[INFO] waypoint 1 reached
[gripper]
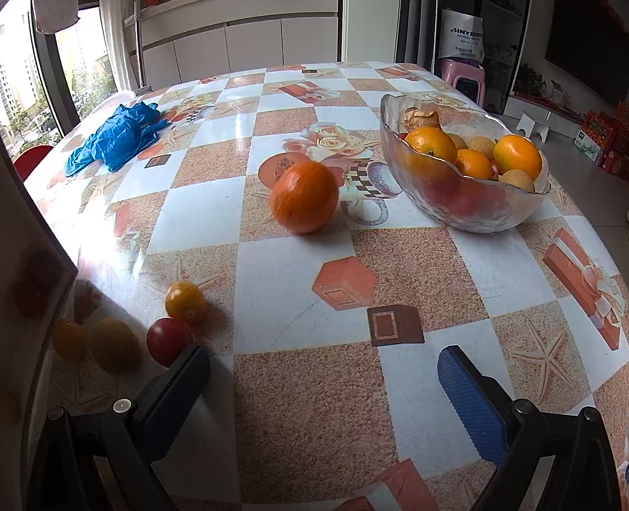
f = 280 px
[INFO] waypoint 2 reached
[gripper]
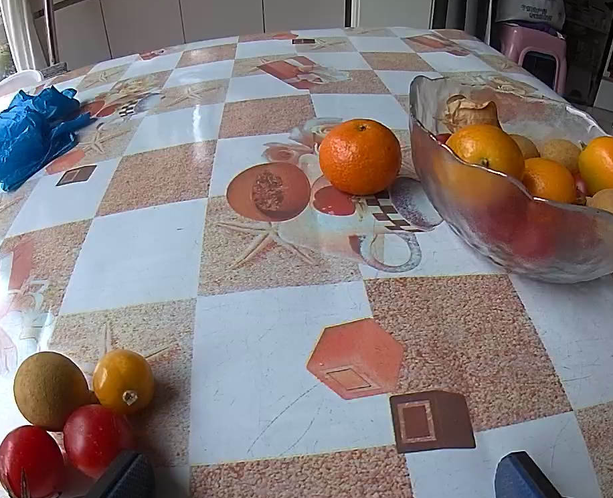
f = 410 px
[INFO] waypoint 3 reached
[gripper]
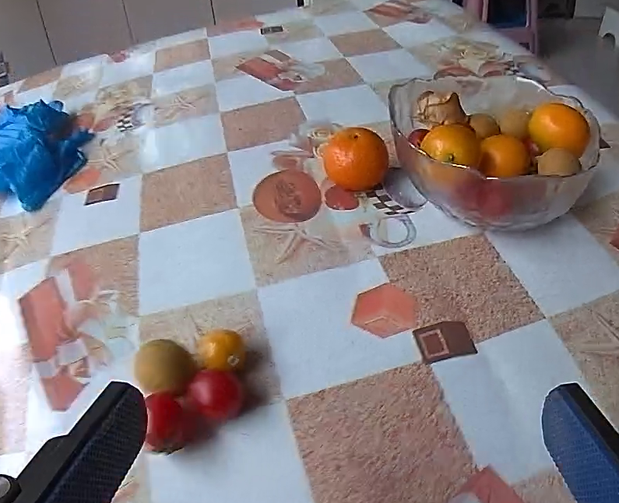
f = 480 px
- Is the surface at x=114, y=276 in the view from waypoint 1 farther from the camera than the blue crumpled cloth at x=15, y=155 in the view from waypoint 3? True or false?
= False.
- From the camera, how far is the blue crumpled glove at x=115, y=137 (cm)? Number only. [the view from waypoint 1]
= 22.5
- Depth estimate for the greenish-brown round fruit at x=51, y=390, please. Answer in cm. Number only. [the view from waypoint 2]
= 10.3
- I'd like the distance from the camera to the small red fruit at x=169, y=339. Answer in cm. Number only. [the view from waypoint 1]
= 10.0
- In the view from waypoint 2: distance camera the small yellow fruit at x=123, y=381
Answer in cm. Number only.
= 11.0
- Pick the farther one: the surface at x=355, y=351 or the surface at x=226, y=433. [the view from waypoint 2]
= surface at x=355, y=351
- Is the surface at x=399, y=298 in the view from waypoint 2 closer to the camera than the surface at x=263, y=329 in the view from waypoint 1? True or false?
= False.
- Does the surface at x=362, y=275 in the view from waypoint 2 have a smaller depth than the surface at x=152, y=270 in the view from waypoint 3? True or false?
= True.
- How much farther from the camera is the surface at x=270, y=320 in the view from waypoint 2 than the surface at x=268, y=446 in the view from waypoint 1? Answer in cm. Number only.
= 5.6
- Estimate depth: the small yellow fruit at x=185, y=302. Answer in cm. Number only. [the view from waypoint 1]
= 11.3
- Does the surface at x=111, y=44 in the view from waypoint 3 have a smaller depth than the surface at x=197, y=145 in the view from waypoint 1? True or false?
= False.
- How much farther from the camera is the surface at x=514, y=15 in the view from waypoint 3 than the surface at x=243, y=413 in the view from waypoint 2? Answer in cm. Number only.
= 139.9
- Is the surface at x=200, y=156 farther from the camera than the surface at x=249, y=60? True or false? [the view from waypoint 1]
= False.
